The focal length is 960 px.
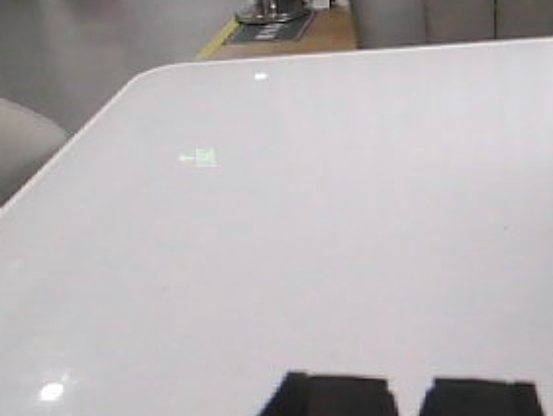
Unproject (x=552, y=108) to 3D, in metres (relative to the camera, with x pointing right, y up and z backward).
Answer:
(0.215, 0.078, -0.735)

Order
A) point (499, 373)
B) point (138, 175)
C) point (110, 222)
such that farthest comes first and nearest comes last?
point (138, 175) > point (110, 222) > point (499, 373)

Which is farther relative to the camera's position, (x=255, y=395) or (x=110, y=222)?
(x=110, y=222)

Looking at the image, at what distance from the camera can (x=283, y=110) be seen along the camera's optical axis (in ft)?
2.69

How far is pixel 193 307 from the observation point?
54.1 cm

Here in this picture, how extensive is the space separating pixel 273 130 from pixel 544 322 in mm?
359

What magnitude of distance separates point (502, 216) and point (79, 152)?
367 millimetres

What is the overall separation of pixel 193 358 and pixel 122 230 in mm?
173

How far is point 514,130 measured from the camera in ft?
2.31

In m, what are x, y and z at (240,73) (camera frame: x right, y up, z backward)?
(-0.033, 0.127, -0.931)

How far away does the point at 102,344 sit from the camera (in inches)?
20.46

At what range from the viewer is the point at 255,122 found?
79.9 cm

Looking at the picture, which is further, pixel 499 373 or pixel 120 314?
pixel 120 314

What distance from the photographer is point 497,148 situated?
2.226 ft

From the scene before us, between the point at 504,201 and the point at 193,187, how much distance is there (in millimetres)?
224

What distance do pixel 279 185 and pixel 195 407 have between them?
0.811 feet

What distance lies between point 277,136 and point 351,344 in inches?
12.25

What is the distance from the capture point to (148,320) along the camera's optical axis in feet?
1.76

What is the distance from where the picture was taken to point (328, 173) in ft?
2.24

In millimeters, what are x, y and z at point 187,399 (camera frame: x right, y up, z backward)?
(-41, -90, -462)

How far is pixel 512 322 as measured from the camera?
0.47m

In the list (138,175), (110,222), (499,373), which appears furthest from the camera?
(138,175)
